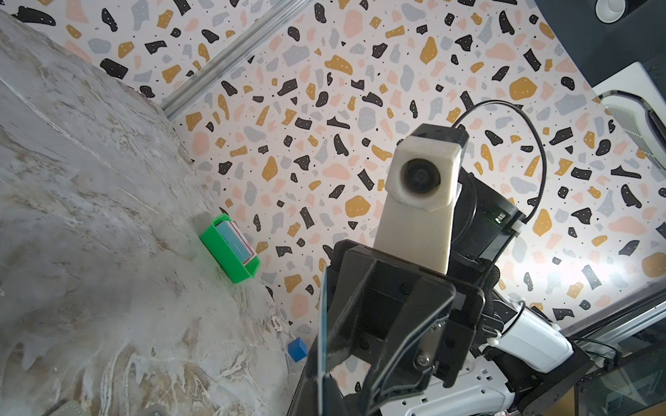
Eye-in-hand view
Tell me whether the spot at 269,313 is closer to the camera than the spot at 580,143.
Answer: yes
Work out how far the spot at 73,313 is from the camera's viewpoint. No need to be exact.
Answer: 247 mm
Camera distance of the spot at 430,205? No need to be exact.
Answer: 159 mm
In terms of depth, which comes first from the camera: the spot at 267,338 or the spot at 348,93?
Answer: the spot at 267,338
